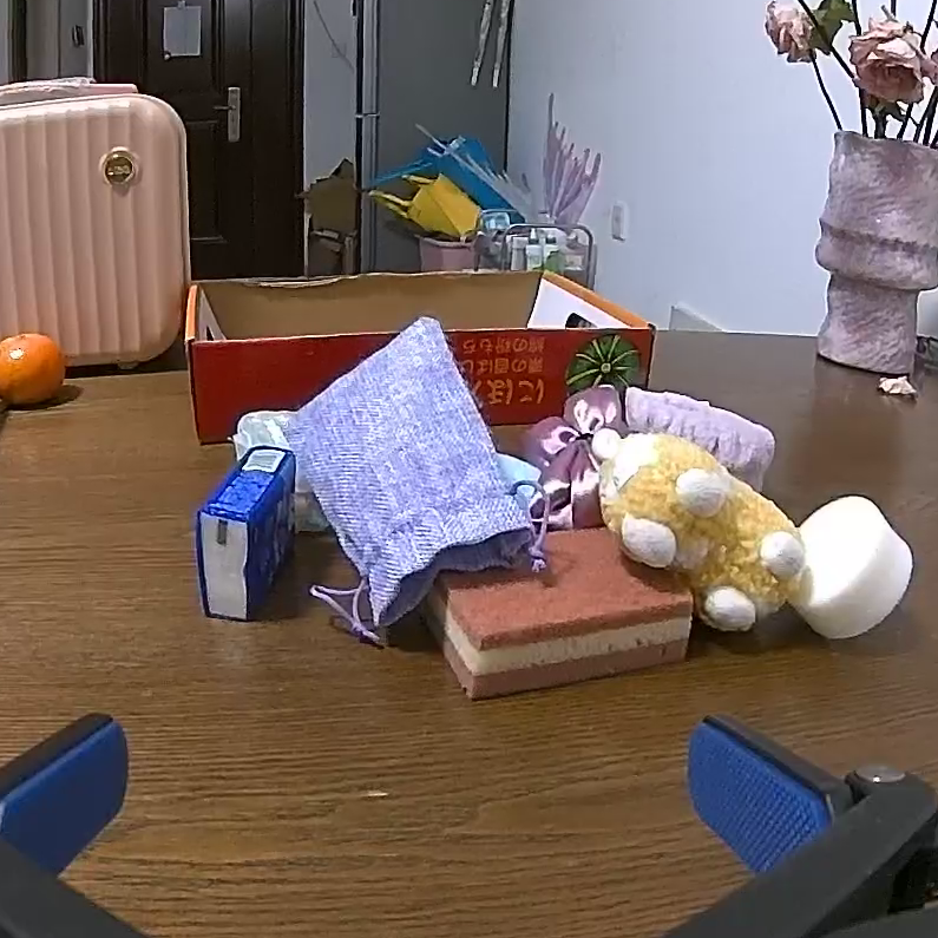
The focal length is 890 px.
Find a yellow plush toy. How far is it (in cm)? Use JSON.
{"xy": [681, 513], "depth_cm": 33.5}
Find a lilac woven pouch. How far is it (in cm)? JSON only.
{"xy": [392, 450], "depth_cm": 37.3}
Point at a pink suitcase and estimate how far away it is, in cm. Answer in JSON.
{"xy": [32, 205], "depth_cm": 63.6}
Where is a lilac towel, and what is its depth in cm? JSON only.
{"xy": [753, 445], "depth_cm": 46.7}
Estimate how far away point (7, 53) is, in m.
2.947
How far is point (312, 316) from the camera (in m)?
0.765
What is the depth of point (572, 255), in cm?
218.5
